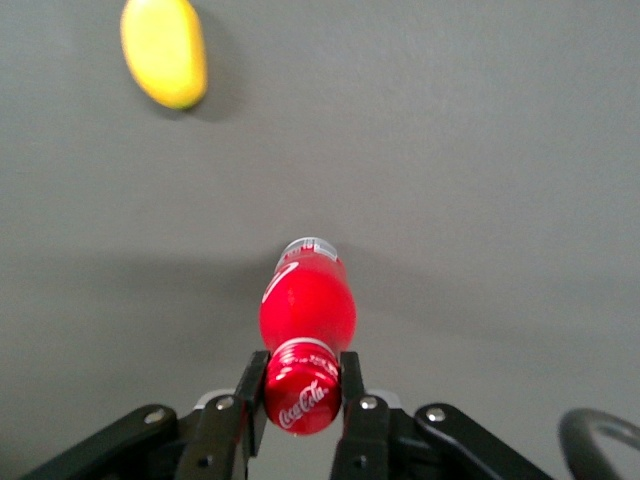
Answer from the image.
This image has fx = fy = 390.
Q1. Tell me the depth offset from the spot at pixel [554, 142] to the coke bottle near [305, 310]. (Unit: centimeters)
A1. -16.2

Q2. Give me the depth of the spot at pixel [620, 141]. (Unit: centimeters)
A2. 33.2

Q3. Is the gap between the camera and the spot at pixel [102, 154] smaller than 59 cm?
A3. Yes.

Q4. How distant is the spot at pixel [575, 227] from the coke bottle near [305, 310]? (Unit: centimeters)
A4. 29.9

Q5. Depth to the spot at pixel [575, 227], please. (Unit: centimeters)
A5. 34.6

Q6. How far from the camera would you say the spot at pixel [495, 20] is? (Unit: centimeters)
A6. 30.5

